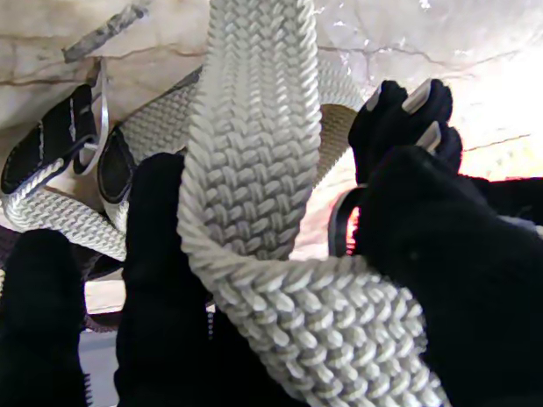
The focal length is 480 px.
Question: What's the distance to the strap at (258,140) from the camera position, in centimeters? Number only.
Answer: 9.8

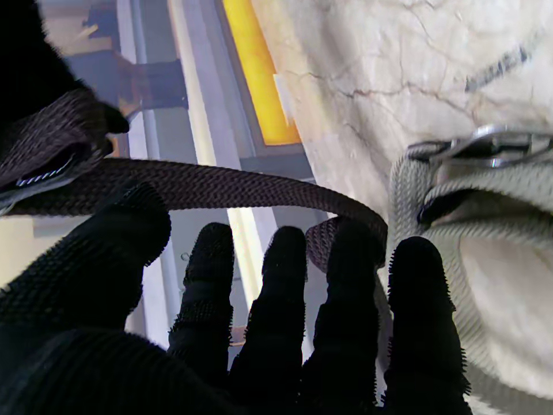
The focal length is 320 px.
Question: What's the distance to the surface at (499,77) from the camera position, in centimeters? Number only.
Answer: 16.6

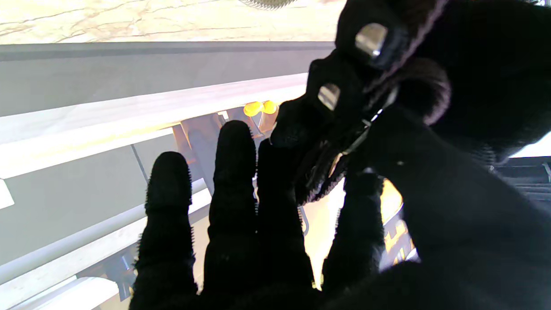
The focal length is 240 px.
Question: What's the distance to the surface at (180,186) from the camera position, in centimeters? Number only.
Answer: 11.5

